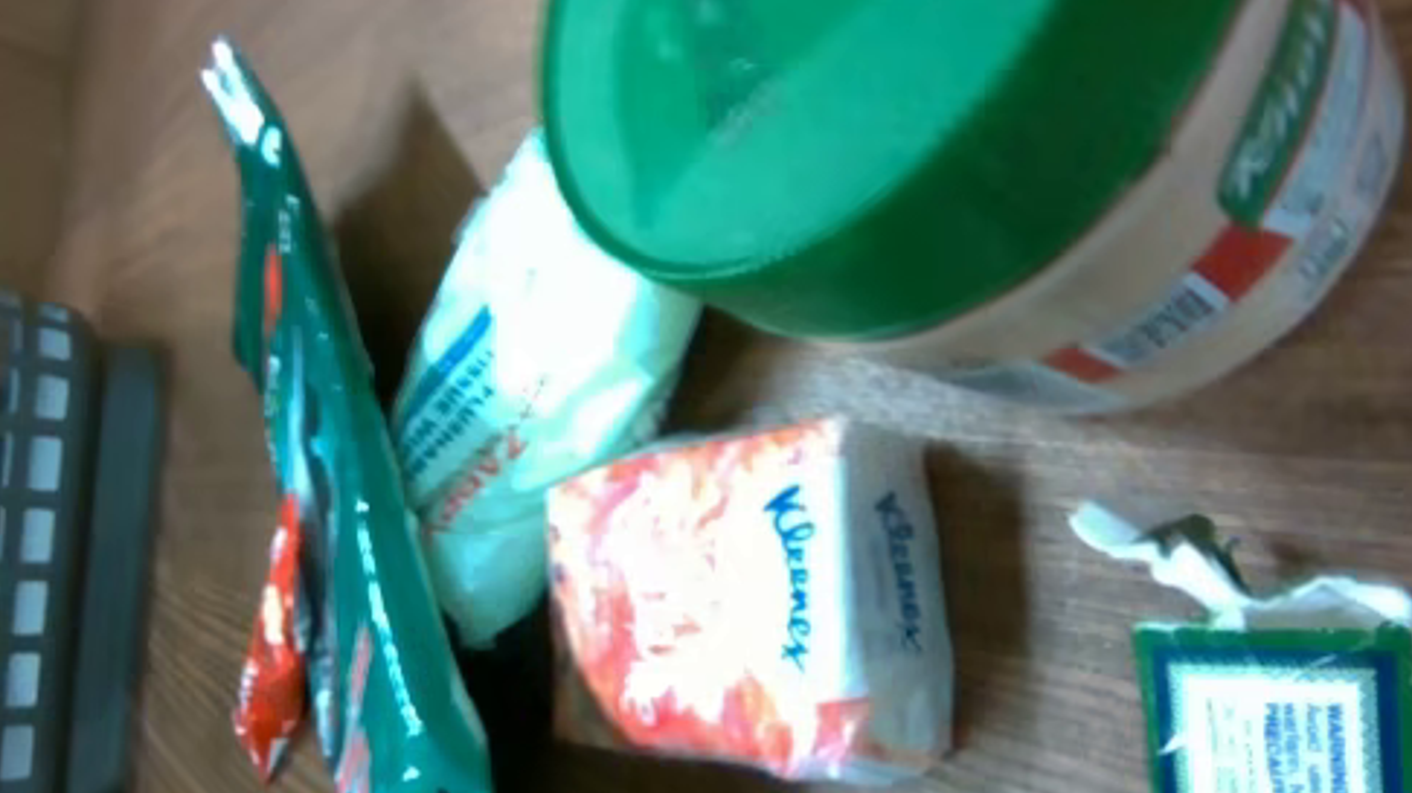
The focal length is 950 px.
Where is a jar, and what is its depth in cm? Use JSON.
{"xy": [1009, 181], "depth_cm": 7.5}
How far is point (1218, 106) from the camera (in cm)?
7.9
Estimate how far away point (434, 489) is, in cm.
21.1
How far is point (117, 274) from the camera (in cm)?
61.5
